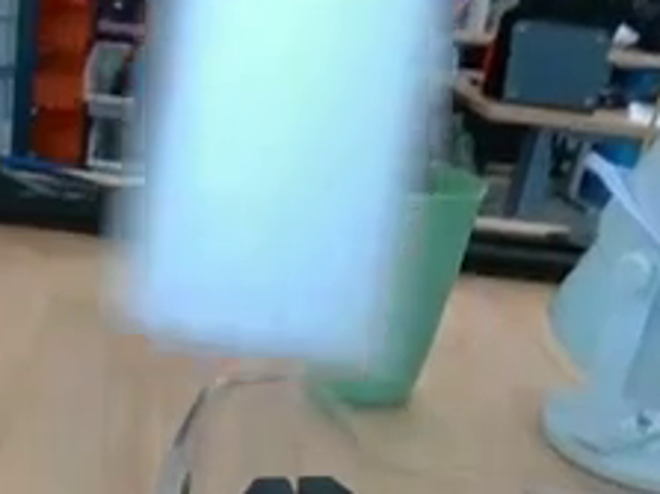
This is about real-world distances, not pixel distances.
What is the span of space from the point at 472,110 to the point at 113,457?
2008mm

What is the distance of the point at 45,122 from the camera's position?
8.342 feet

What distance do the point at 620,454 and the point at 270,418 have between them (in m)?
0.178

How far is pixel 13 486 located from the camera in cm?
38.8

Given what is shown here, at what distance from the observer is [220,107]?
0.142 metres

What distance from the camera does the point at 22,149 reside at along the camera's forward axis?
256.9 cm

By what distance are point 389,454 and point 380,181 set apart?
35.2cm

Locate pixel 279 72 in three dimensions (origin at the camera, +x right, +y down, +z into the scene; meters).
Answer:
(-0.008, -0.025, 0.145)

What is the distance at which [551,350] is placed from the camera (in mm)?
657

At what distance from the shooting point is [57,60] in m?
2.493

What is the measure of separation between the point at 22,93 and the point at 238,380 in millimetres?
2187

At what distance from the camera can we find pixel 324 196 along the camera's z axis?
0.479 feet

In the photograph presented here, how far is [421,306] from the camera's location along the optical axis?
1.656 feet

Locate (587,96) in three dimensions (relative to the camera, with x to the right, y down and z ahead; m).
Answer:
(0.578, -0.339, 2.356)

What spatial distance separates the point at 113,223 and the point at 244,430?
297 millimetres

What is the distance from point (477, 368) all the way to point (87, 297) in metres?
0.250

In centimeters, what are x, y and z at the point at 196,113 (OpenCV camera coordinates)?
(-2.0, -1.9, 14.1)

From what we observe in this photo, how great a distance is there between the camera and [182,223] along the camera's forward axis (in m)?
0.142
